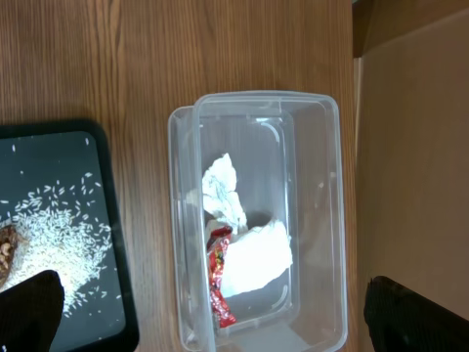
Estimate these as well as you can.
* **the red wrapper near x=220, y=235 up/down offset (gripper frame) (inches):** down 6
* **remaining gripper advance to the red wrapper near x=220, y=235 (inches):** 9
